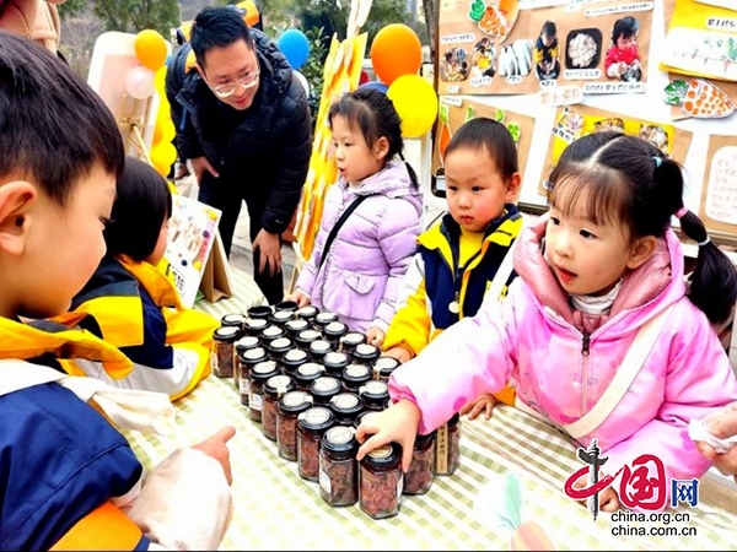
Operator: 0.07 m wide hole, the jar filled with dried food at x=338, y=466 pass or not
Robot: yes
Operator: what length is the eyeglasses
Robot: It measures roughly 0.12 m.
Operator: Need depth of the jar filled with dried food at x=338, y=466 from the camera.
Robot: It's 1.18 m away.
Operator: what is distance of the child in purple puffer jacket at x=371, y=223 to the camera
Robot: 1.86 m from the camera.
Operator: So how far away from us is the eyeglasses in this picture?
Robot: It's roughly 2.03 m from the lens.
